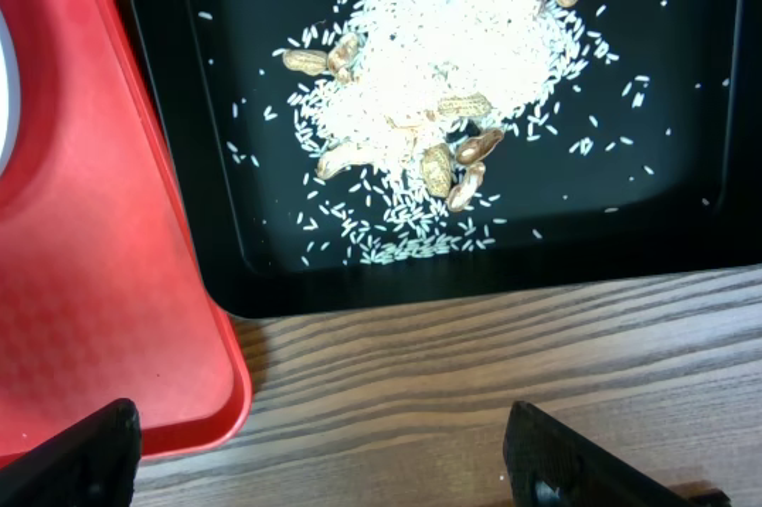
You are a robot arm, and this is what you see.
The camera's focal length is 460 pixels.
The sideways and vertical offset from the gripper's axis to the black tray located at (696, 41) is 6.6 inches right and 2.9 inches up.
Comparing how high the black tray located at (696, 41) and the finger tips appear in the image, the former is higher.
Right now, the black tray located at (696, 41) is 9.5 inches from the gripper tips.
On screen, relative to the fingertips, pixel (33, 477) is lower.
